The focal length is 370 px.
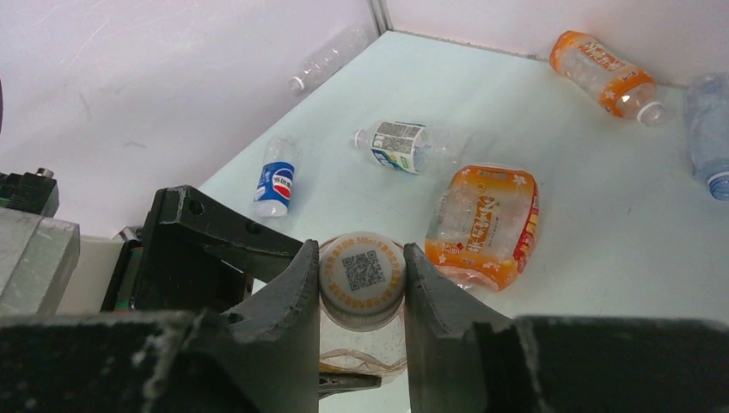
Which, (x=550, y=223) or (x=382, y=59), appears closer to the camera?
(x=550, y=223)

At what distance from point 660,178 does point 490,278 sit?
0.862ft

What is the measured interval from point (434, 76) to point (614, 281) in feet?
1.580

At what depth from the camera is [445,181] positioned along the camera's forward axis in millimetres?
548

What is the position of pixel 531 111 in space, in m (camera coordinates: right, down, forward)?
(0.261, -0.152, 0.586)

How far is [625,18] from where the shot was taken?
1.755 ft

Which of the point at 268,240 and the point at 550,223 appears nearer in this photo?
the point at 268,240

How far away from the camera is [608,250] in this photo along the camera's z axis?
0.420 meters

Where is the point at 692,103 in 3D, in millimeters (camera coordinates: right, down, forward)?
(412, -131, 465)

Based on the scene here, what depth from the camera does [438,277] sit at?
0.339 feet

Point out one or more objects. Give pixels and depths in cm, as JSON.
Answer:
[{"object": "white cap", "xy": [361, 277], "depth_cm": 11.8}]

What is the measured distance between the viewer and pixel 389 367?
15.8 cm

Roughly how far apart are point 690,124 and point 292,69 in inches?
27.31

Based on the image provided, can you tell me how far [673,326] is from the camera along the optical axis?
34mm

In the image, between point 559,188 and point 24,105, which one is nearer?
point 559,188

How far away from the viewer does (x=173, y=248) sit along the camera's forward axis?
0.578 feet

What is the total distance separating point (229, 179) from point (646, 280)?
2.148 feet

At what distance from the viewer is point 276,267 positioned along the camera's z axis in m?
0.210
